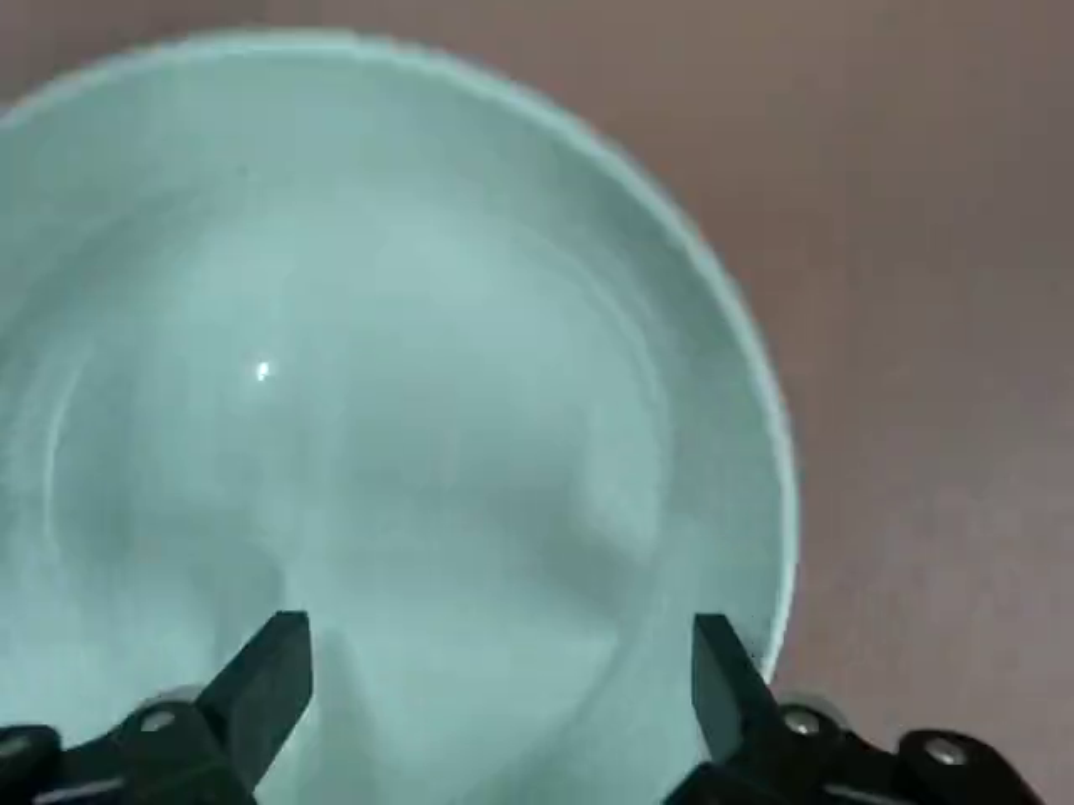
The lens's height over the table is 154 millimeters.
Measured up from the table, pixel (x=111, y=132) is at 24 millimeters.
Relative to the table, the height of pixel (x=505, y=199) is 0 millimeters.
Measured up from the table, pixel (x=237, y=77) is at 25 millimeters.
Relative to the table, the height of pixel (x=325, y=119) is 15 millimeters.
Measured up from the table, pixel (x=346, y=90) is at 20 millimeters.
